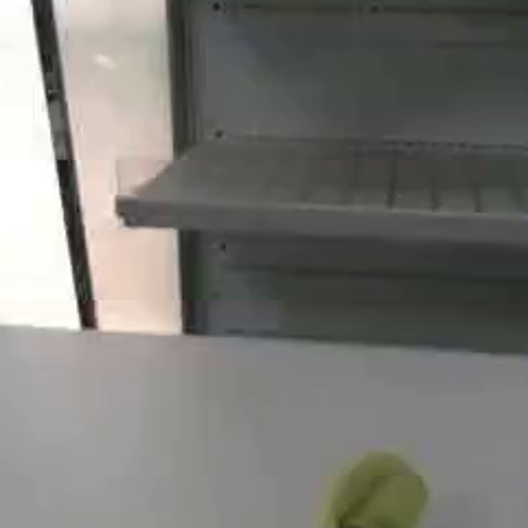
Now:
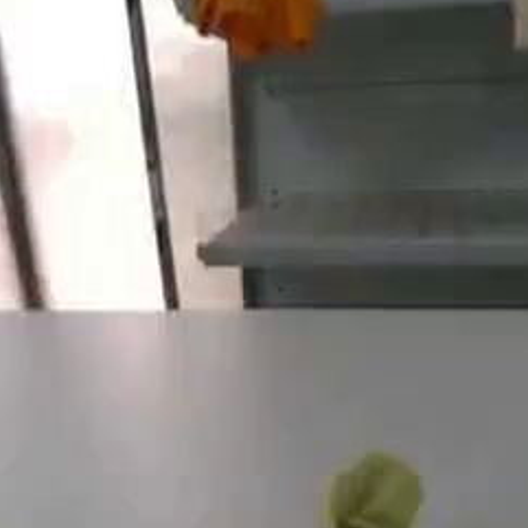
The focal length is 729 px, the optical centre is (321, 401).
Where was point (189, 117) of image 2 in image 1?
[114, 35]
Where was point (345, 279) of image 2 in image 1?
[297, 240]
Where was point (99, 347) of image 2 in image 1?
out of view
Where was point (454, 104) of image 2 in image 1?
[435, 38]
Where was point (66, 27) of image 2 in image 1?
out of view
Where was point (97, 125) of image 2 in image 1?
[9, 36]
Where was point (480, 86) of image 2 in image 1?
[467, 19]
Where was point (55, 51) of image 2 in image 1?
out of view
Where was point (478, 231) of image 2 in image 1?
[459, 199]
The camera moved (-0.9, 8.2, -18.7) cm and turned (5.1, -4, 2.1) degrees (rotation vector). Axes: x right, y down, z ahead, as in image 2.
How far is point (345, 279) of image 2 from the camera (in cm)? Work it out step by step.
Same point in image 1: (297, 240)
Lens distortion: small
Without the rotation = (297, 240) rotated by (-5.1, 4, -2.1) degrees = (343, 307)
Disparity in y = 307 - 279 = 28 px
Pixels from centre = 307 - 401 = -94 px
Depth = (focal length * move down - pixels from centre * move ahead) / disparity = (729 * 8.2 - (-94) * (-18.7)) / 28 = (5977.8 - 1757.8) / 28 = 4220 / 28 = 150.7 cm
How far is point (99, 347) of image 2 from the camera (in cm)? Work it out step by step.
Same point in image 1: out of view, so can't triangulate
Estimated depth ≈ 56.7 cm
